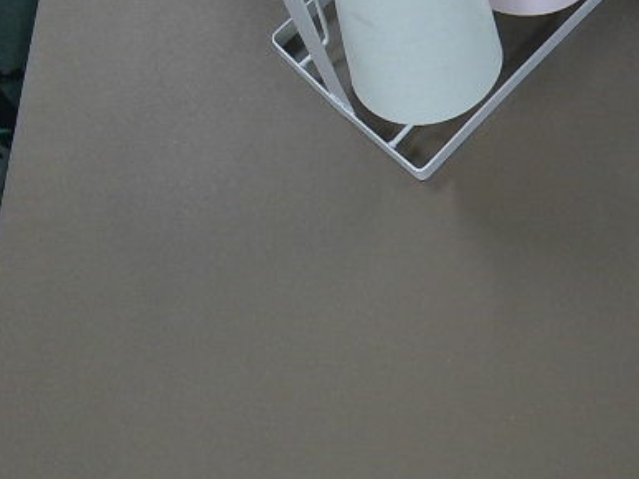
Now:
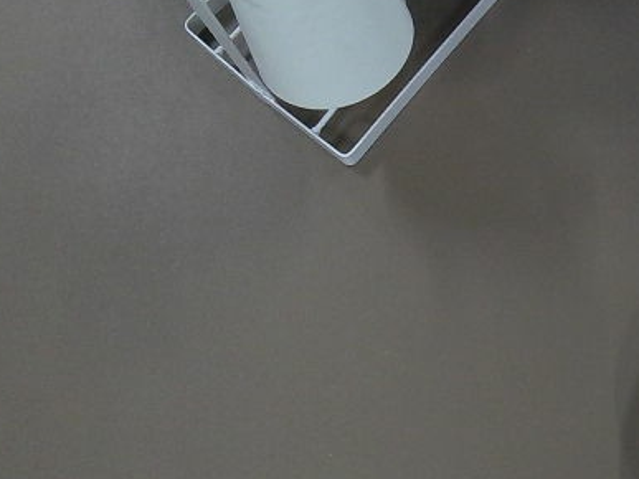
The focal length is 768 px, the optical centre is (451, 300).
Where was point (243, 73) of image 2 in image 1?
[327, 86]
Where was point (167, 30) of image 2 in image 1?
[253, 41]
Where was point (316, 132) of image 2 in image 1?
[392, 146]
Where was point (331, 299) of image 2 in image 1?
[397, 307]
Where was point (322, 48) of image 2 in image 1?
[422, 68]
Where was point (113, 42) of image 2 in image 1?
[199, 49]
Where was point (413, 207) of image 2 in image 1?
[481, 223]
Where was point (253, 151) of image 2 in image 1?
[329, 161]
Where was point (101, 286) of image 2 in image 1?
[176, 281]
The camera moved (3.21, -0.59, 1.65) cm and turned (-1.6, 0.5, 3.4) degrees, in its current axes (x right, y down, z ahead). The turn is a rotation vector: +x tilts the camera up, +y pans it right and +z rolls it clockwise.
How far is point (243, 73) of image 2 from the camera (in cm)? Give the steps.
In image 1: (327, 86)
Lens distortion: small
With the camera's turn undone = (327, 86) rotated by (1.6, -0.5, -3.4) degrees = (306, 70)
Disparity in x = 306 - 243 = 63 px
Pixels from centre = 306 - 451 = -145 px
Depth = (focal length · move right - pixels from centre · move ahead) / disparity = (768 · 3.21 - (-145) · 1.65) / 63 = (2465.28 - (-239.25)) / 63 = 2704.53 / 63 = 42.9 cm
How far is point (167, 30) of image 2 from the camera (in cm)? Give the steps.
In image 1: (253, 41)
Lens distortion: small
With the camera's turn undone = (253, 41) rotated by (1.6, -0.5, -3.4) degrees = (228, 29)
Disparity in x = 228 - 167 = 61 px
Pixels from centre = 228 - 451 = -223 px
Depth = (focal length · move right - pixels from centre · move ahead) / disparity = (768 · 3.21 - (-223) · 1.65) / 61 = (2465.28 - (-367.95)) / 61 = 2833.23 / 61 = 46.4 cm
